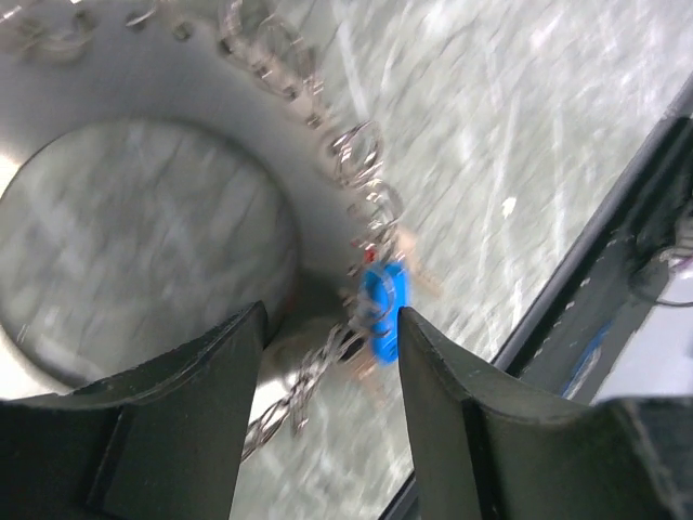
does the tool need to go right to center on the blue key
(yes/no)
Yes.

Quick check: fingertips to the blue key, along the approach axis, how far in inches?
0.3 in.

